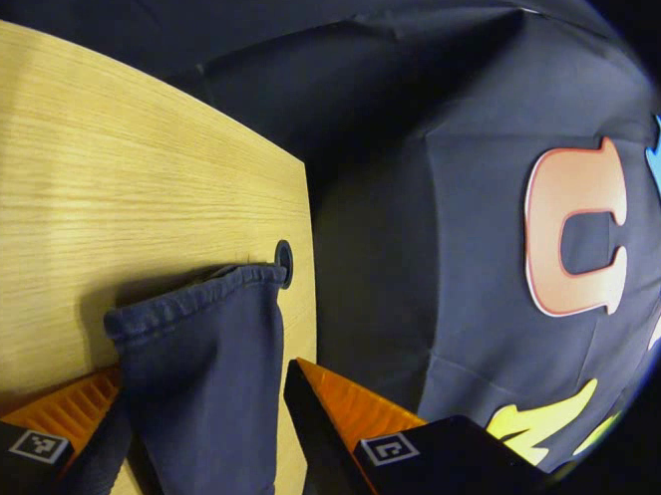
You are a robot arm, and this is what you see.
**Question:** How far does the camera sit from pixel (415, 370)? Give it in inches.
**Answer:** Close to 17.8 inches.

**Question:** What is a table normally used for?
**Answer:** Holding things or working on

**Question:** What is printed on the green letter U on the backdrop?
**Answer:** The U-shaped letter isn't green; it is a pinkish orange, and nothing is plainly printed on it.

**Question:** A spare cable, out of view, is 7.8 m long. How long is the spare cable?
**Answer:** The spare cable is 7.8 m long.

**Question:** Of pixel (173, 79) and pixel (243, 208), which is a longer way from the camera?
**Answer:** Pixel (173, 79) is further away.

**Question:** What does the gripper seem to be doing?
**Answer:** It seems to be handling a piece of dark fabric on a table.

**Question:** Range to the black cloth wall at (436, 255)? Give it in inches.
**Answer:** I'd say 17.3 inches.

